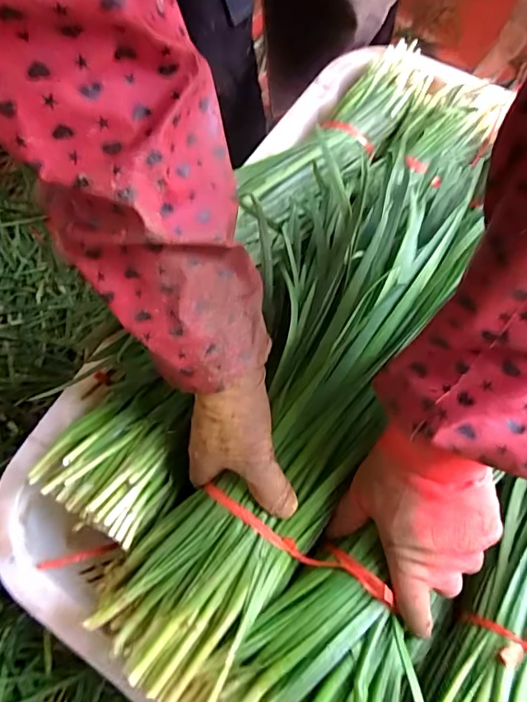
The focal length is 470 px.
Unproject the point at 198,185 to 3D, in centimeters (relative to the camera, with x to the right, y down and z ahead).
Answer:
(-3.8, -9.7, 27.6)

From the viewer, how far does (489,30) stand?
0.933 m

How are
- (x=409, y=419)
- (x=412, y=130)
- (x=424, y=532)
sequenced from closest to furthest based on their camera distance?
(x=409, y=419), (x=424, y=532), (x=412, y=130)

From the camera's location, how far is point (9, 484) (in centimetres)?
40.8

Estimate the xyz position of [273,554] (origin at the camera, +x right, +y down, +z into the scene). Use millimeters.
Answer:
(8, 144, 341)

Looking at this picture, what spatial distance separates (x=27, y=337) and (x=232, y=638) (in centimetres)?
59.6

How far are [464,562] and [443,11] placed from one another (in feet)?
3.617

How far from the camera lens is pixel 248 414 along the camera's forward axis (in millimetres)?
334

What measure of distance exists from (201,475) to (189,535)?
4.3 cm

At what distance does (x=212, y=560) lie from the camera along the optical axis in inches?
13.38

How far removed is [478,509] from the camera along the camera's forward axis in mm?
309

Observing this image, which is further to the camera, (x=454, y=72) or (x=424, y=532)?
(x=454, y=72)

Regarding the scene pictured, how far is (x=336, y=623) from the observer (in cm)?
31.3

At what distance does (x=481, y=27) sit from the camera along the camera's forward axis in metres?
0.936

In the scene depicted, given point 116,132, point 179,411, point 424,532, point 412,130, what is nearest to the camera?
point 116,132

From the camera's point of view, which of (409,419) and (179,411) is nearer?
(409,419)

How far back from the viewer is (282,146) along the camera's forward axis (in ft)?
1.711

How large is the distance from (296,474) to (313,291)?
152 mm

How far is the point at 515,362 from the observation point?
0.793 feet

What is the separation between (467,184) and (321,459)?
26.8cm

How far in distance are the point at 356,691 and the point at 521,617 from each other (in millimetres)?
128

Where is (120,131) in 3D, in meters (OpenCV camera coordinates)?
(-0.073, -0.113, 0.243)
